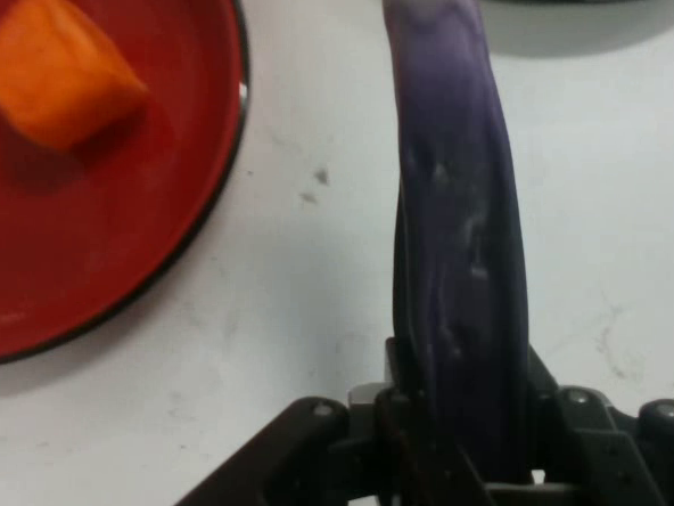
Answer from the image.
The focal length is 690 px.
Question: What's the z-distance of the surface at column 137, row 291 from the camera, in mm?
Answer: 290 mm

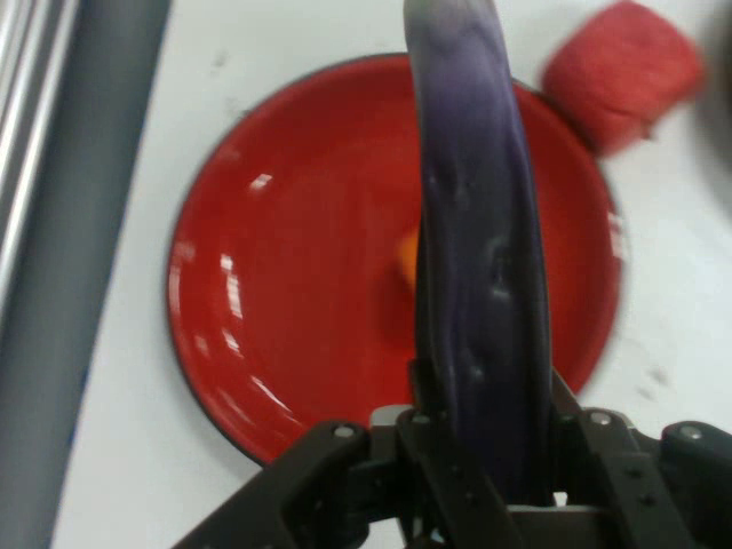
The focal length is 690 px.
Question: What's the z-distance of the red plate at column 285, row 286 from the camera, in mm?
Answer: 403 mm

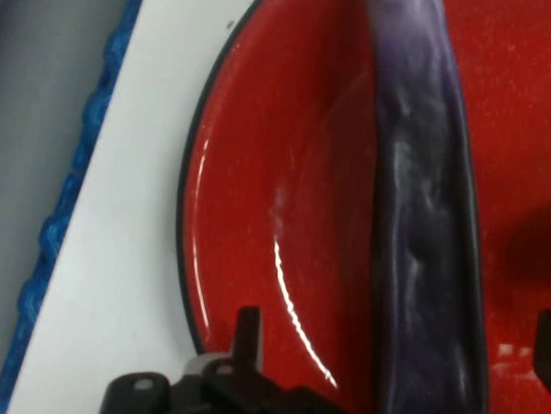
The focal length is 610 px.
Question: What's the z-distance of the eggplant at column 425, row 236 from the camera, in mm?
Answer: 206 mm

